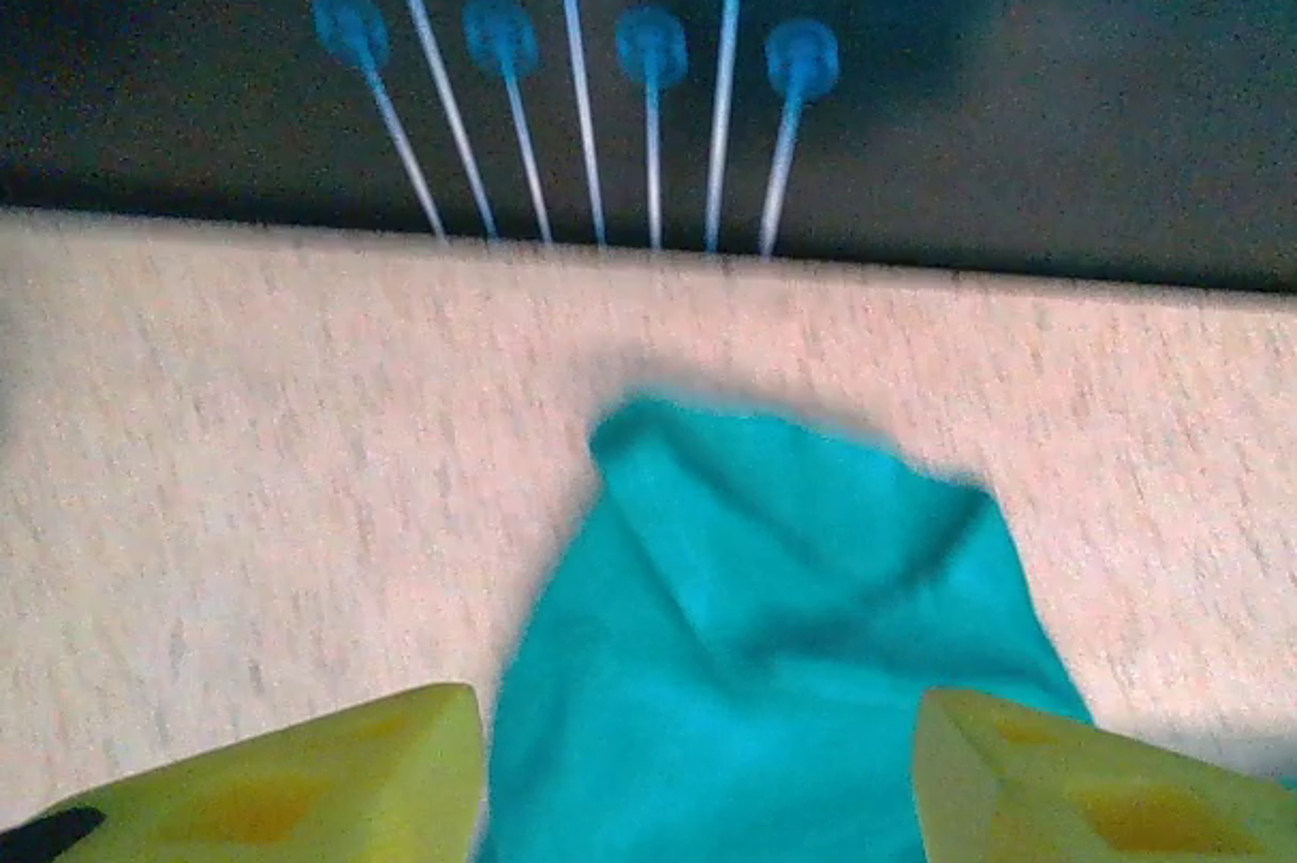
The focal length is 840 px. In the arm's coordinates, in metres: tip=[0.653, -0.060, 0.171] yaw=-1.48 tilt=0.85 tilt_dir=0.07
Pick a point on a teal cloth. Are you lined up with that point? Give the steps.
Teal cloth: at (753, 612)
Going straight down, the gripper lands at: (680, 744)
Gap right in the picture ≈ 0.019 m
Gap up in the picture ≈ 0.035 m
Picture right, in the arm's axes = (cos(yaw), sin(yaw)) = (cos(-1.48), sin(-1.48)) = (0.091, -0.996)
Picture up, in the arm's axes = (-sin(yaw), cos(yaw)) = (0.996, 0.091)
Move = gap right · picture right + gap up · picture up = 0.019 · (0.091, -0.996) + 0.035 · (0.996, 0.091) = (0.037, -0.016) m
New position = tip + move = (0.653, -0.060) + (0.037, -0.016) = (0.690, -0.076) m
Distance to move = √(0.037² + (-0.016)²) = 0.040 m
Lined up (within 0.02 m)? 0.040 ≥ 0.02, so no
